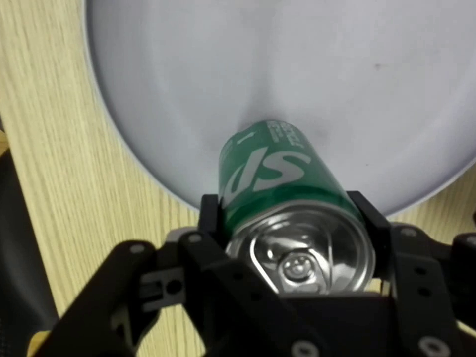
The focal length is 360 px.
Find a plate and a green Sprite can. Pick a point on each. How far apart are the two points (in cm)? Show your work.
Plate: at (390, 75), depth ≈ 22.5 cm
Green Sprite can: at (291, 216), depth ≈ 13.3 cm
Offset across the image ≈ 11.2 cm
Depth offset = 22.5 − 13.3 = 9.2 cm
Straight-line distance = √(offset across the image² + depth offset²) = √(11.2² + 9.2²) = 14.5 cm
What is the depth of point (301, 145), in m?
0.177
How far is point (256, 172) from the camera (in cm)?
15.5
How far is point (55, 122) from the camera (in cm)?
23.9
